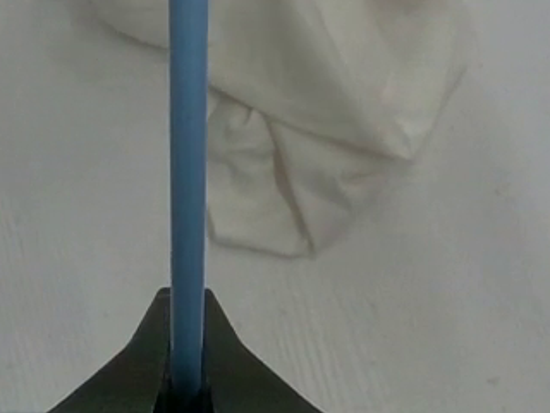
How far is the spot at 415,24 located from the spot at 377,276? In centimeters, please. 13.1 cm
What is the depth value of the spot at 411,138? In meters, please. 0.339 m
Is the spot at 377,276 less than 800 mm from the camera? yes
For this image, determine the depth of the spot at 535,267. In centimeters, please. 38.7 cm
